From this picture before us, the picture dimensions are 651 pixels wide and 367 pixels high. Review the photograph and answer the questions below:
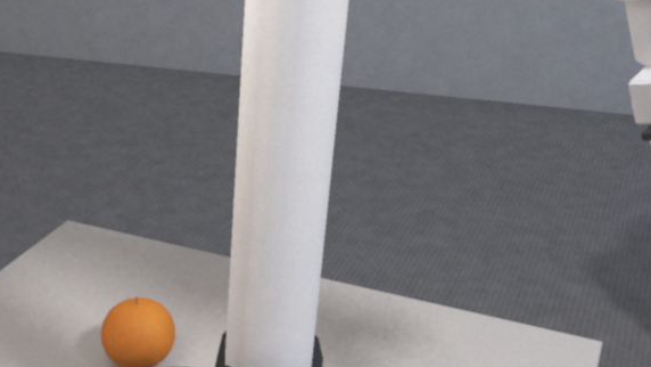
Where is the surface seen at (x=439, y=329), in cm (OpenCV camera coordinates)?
(14.0, 17.9, 121.6)

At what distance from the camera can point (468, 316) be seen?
4.088ft

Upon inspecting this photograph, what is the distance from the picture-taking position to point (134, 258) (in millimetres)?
1343

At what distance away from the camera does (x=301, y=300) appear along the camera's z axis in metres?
0.80

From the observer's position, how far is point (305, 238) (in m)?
0.77

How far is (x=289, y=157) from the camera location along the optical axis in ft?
2.42

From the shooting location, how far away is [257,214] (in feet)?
2.50

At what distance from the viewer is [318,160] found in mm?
750

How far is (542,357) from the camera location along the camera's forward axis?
117.3 centimetres

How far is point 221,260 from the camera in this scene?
4.419 feet
